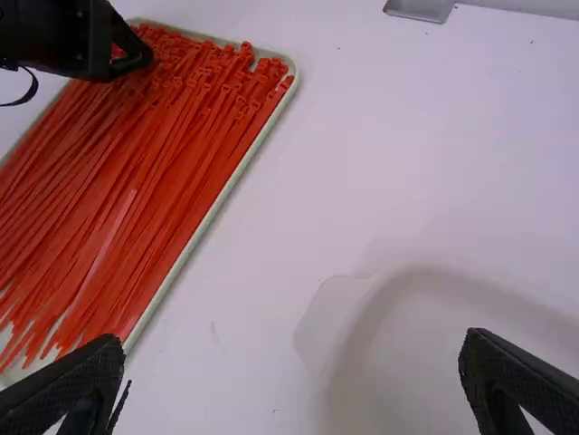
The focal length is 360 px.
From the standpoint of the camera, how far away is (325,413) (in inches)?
8.52

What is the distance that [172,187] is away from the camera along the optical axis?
0.317 m

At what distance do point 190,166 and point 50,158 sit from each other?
168mm

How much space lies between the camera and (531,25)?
1.048 feet

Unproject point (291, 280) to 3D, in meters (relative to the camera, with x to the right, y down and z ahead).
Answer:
(0.001, 0.045, 0.273)

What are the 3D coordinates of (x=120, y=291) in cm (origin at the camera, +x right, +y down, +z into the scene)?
(-14.0, 5.7, 29.0)

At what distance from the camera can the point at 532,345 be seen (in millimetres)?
221

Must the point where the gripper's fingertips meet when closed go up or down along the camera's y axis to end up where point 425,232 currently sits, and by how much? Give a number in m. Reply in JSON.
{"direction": "up", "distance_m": 0.027}

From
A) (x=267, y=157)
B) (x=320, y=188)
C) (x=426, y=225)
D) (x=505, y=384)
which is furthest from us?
(x=267, y=157)

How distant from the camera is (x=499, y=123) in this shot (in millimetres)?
287

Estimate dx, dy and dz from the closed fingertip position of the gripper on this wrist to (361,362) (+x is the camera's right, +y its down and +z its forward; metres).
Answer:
(0.047, 0.060, 0.142)

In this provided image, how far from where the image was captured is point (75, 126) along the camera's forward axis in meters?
0.376

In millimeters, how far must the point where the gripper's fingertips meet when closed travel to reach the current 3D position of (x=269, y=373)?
172

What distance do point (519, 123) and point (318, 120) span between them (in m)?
0.165

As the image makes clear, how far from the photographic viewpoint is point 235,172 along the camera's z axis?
310mm

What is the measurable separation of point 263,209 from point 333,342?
132 mm

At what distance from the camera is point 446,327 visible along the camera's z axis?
0.775 ft

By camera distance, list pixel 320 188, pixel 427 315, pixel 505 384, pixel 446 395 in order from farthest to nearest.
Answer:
pixel 320 188 > pixel 427 315 > pixel 446 395 > pixel 505 384

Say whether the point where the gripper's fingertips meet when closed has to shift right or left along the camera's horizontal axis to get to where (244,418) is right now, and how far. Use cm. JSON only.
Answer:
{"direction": "left", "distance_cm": 3.2}

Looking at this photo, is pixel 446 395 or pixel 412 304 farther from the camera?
pixel 412 304

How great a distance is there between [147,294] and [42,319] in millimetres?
101

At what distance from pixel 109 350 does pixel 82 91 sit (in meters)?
0.401

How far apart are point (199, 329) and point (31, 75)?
40.6 cm

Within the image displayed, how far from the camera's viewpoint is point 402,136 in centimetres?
30.2

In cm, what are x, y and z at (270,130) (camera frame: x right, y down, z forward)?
(-1.9, -8.5, 33.3)

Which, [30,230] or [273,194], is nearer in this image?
[273,194]

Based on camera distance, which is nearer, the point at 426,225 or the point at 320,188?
the point at 426,225
